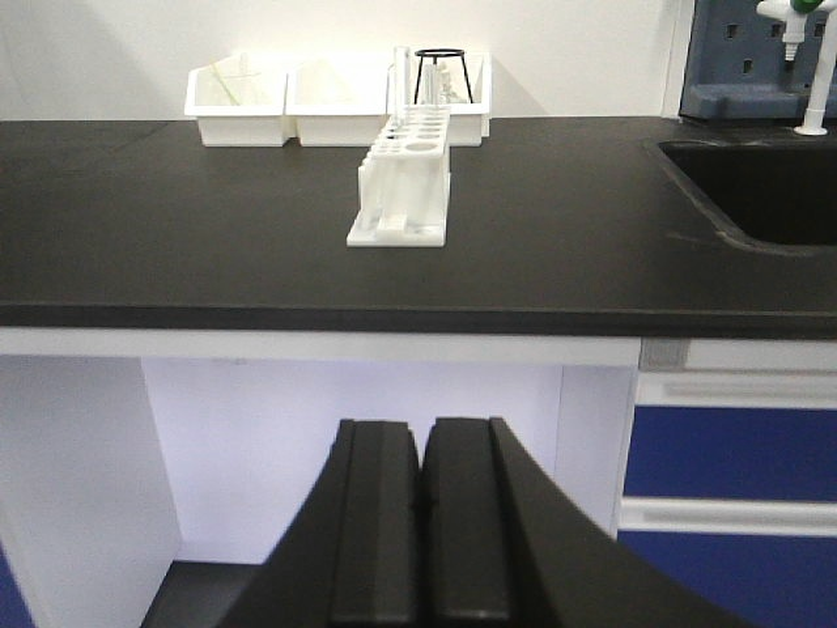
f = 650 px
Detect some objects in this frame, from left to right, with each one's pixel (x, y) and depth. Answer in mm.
white plastic bin: [239, 100]; 1071 mm
white plastic bin: [336, 100]; 1195 mm
blue drawer: [674, 452]; 604 mm
blue pegboard: [736, 68]; 1104 mm
blue drawer: [768, 581]; 655 mm
black sink: [776, 195]; 989 mm

